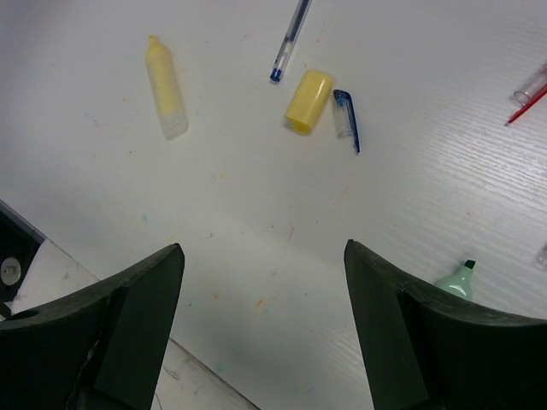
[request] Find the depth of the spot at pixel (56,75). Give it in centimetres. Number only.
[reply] 36.2
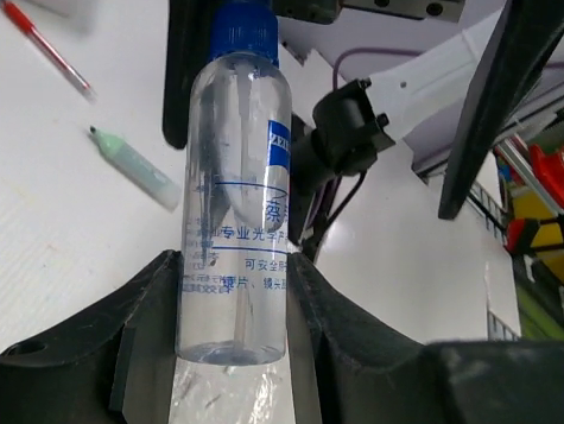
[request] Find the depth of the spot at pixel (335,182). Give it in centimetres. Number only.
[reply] 66.1
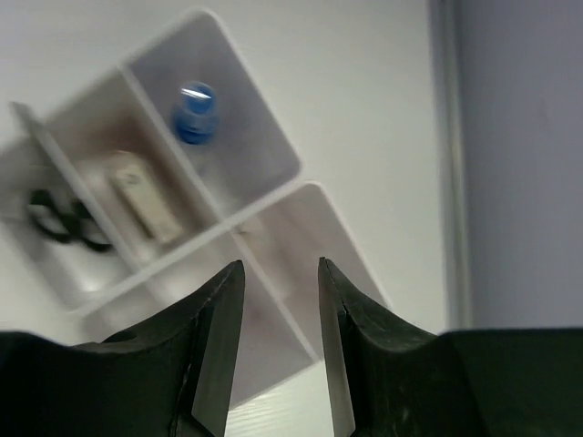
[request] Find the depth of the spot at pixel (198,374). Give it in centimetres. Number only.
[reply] 7.8
